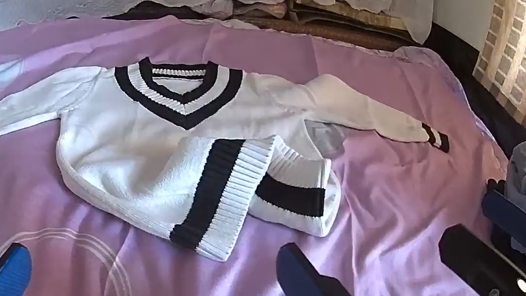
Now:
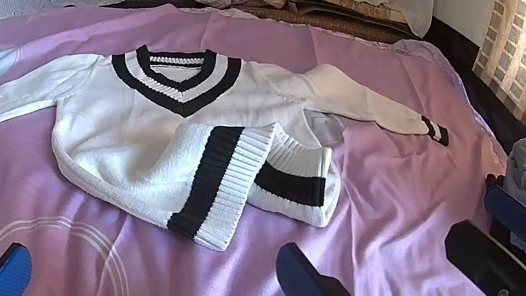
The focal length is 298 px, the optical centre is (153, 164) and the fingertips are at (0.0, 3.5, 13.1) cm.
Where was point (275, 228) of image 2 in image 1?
[276, 238]
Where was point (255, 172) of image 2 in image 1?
[255, 184]
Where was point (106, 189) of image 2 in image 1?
[110, 201]
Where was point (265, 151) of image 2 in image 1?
[266, 163]
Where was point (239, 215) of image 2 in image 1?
[240, 226]
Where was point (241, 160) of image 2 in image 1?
[242, 172]
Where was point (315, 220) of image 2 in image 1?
[315, 230]
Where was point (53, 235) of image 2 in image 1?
[58, 246]
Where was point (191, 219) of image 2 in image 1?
[193, 230]
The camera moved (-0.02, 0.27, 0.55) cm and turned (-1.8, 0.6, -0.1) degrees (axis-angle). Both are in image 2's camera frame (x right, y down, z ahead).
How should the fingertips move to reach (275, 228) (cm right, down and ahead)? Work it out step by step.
Same point in image 1: (276, 238)
Lens distortion: too large to triangulate
Estimated depth ≈ 25.4 cm
Right of the camera ≈ 11.3 cm
Down from the camera ≈ 5.9 cm
From the fingertips = (right, down, depth) − fingertips = (11.3, 5.9, 25.4) − (0.0, 3.5, 13.1) = (11.3, 2.4, 12.3) cm
Would closing now pinch that exact spot? no
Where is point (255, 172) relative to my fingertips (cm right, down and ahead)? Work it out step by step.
Same point in image 1: (255, 184)
Lens distortion: small
Corrected for the turn = (255, 184) rotated by (1.8, -0.6, 0.1) degrees = (251, 175)
Shift in x = 251 − 255 = -4 px, too small to triangulate
Estimated depth ≈ 26.2 cm
Right of the camera ≈ 9.3 cm
Down from the camera ≈ 0.8 cm
From the fingertips = (right, down, depth) − fingertips = (9.3, 0.8, 26.2) − (0.0, 3.5, 13.1) = (9.3, -2.7, 13.1) cm
Would closing now pinch that exact spot? no
